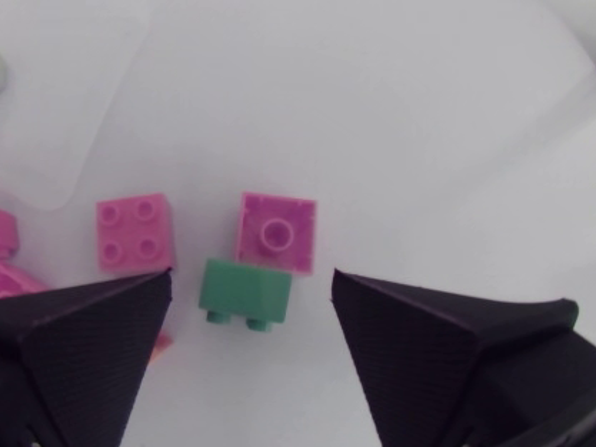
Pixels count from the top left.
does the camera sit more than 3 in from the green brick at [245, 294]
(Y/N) Y
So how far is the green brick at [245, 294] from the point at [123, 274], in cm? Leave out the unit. 6.1
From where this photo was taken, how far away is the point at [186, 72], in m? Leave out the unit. 0.162
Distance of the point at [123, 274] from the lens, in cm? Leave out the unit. 13.0
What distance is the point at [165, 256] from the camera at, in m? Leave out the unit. 0.121
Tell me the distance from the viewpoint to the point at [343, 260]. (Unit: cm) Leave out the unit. 15.6
